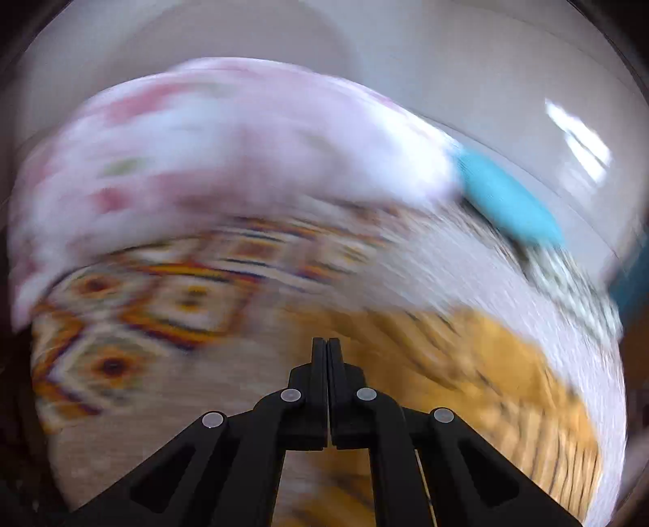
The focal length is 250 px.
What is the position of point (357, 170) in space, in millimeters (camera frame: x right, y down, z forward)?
(61, -178, 381)

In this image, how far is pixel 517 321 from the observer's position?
338 millimetres

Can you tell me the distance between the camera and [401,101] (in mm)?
1579

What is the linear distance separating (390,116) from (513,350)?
45.2 centimetres

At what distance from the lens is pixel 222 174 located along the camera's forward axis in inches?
11.87

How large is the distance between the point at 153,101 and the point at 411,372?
0.458m

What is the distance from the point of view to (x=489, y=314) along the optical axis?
0.336 m

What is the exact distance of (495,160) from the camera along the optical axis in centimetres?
139.4

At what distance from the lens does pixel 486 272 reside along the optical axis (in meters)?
0.429

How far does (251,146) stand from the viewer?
0.296m

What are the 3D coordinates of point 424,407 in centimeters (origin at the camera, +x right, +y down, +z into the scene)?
(9.8, 12.1, 19.8)

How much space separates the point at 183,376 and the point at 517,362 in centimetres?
41.7

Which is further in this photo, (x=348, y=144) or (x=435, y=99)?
(x=435, y=99)

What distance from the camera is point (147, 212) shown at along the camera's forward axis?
269 mm

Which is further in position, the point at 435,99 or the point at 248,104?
the point at 435,99

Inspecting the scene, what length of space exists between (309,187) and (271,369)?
0.269 m

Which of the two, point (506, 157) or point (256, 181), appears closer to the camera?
point (256, 181)

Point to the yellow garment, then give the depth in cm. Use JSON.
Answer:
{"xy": [486, 385], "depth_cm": 22.8}
